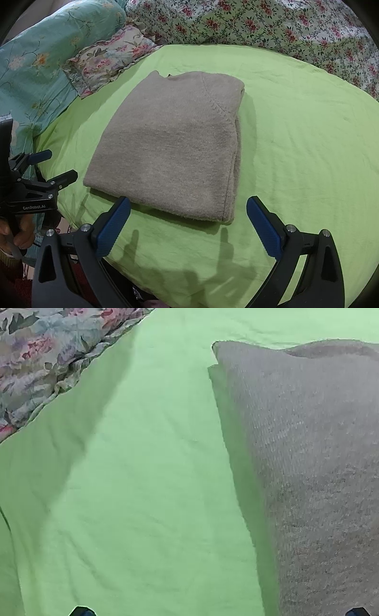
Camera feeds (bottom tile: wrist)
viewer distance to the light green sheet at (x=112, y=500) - 25.6 cm.
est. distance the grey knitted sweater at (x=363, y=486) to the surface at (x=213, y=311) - 43.9 cm.
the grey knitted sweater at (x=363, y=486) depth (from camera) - 15.1 cm.
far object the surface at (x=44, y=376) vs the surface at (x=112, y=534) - The surface at (x=44, y=376).
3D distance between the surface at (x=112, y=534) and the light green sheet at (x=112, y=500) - 3.7 cm.
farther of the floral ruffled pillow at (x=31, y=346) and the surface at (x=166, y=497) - The floral ruffled pillow at (x=31, y=346).
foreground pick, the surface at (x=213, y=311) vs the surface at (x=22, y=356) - The surface at (x=22, y=356).
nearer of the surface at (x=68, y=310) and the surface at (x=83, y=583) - The surface at (x=83, y=583).
